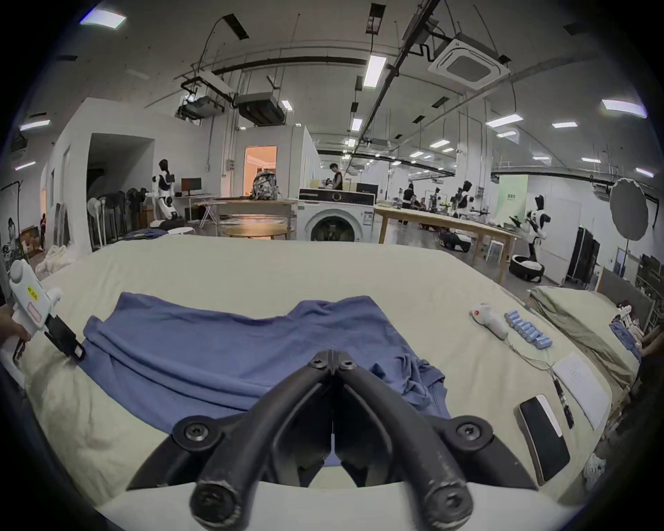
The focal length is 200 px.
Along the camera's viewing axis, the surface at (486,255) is 3508 millimetres out.
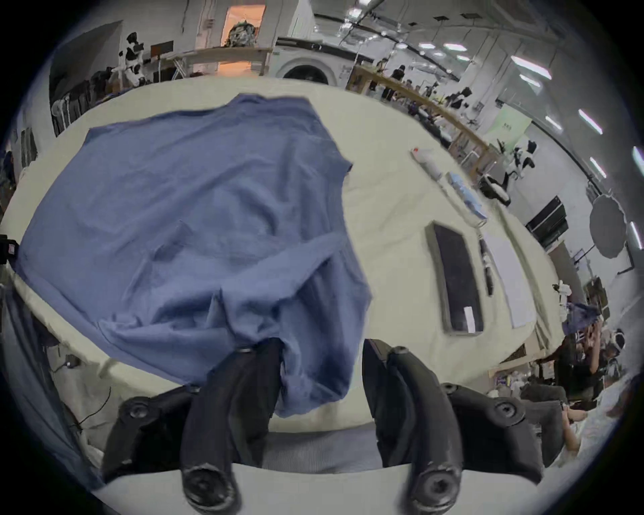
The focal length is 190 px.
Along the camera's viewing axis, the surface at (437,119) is 2856 millimetres out.
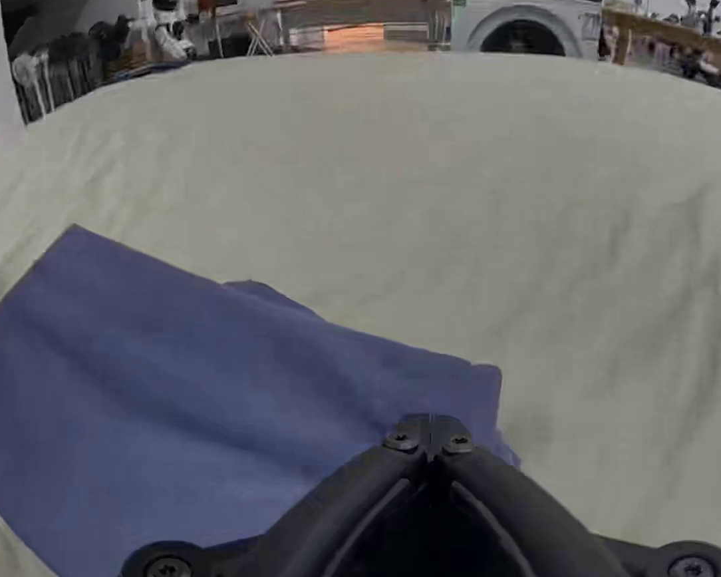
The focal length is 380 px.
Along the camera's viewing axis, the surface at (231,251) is 239 millimetres out.
